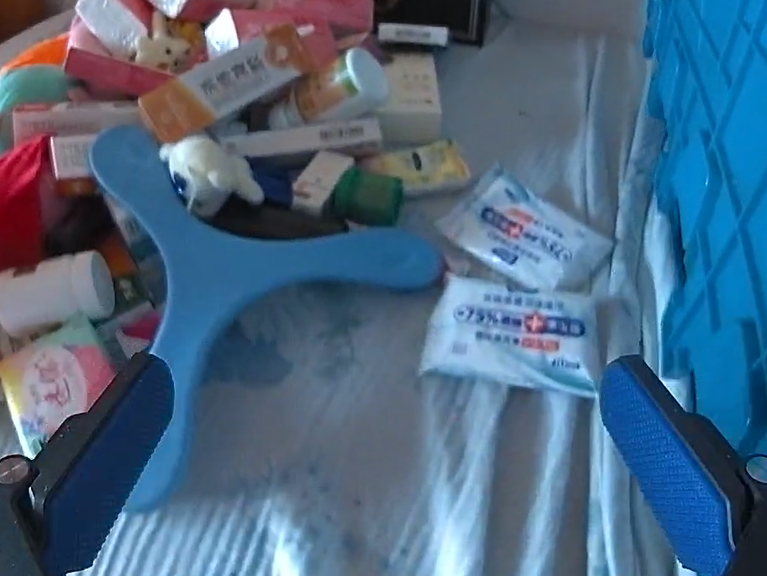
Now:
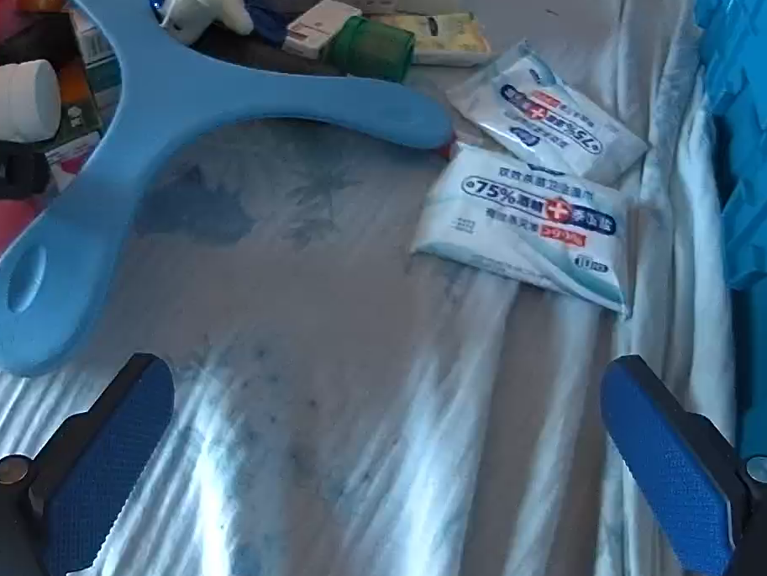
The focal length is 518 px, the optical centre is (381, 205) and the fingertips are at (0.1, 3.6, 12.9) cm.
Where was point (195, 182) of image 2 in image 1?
[238, 335]
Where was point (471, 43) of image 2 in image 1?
[452, 170]
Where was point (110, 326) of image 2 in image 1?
[193, 464]
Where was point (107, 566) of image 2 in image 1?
out of view
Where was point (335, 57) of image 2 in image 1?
[336, 210]
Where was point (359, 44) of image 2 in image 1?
[356, 197]
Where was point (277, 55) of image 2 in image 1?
[287, 217]
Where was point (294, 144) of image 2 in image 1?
[313, 293]
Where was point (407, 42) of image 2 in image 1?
[396, 189]
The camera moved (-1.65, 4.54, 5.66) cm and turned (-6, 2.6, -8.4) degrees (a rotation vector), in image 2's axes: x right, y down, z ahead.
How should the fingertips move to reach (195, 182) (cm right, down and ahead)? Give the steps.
Match in image 1: (238, 335)
Lens distortion: too large to triangulate
Depth ≈ 26.3 cm
Right of the camera ≈ -9.9 cm
Down from the camera ≈ -1.2 cm
From the fingertips = (right, down, depth) - fingertips = (-9.9, -1.2, 26.3) - (0.1, 3.6, 12.9) = (-10.0, -4.8, 13.4) cm
Would the fingertips close on that exact spot? no
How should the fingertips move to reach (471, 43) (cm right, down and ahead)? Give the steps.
Match in image 1: (452, 170)
Lens distortion: too large to triangulate
Depth ≈ 31.9 cm
Right of the camera ≈ 5.8 cm
Down from the camera ≈ -10.4 cm
From the fingertips = (right, down, depth) - fingertips = (5.8, -10.4, 31.9) - (0.1, 3.6, 12.9) = (5.7, -14.0, 19.0) cm
Would the fingertips close on that exact spot? no
